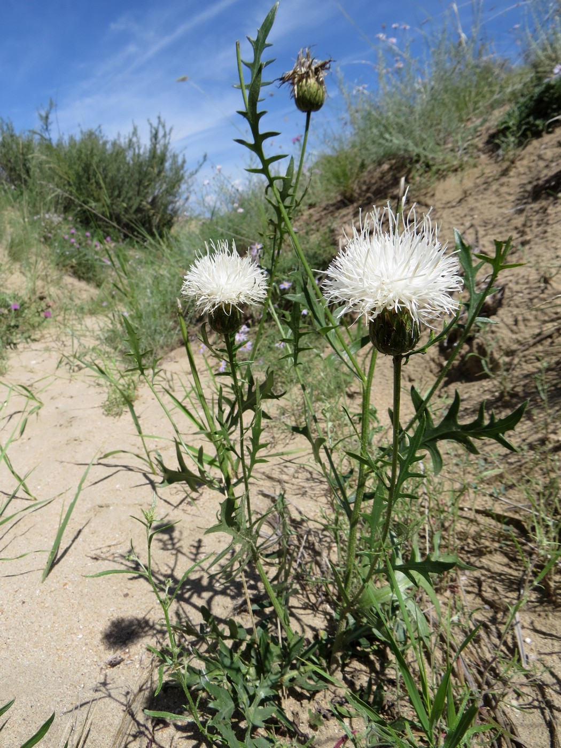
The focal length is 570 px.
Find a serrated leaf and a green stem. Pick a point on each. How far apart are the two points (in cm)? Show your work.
Serrated leaf: pixel (465, 428), depth ≈ 20.1 cm
Green stem: pixel (355, 512), depth ≈ 21.9 cm
Gap in the image plane ≈ 4.9 cm
Depth gap = 21.9 − 20.1 = 1.8 cm
Straight-line distance = √(gap in the image plane² + depth gap²) = √(4.9² + 1.8²) = 5.2 cm
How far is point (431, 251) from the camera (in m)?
0.19
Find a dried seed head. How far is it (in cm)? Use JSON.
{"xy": [308, 82], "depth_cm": 26.4}
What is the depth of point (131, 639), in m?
0.28
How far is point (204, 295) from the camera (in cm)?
23.7
